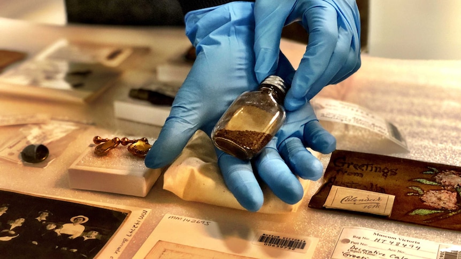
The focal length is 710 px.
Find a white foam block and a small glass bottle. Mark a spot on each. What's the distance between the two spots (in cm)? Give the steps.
White foam block: pixel (112, 173), depth ≈ 59.7 cm
Small glass bottle: pixel (252, 120), depth ≈ 56.4 cm
Gap in the image plane ≈ 12.4 cm
Depth gap = 59.7 - 56.4 = 3.3 cm
Straight-line distance = sqrt(gap in the image plane^2 + depth gap^2) = sqrt(12.4^2 + 3.3^2) = 12.8 cm
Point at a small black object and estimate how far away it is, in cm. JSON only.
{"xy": [151, 96], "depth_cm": 75.1}
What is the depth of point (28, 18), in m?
0.970
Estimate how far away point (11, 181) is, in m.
0.632
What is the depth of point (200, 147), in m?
0.625
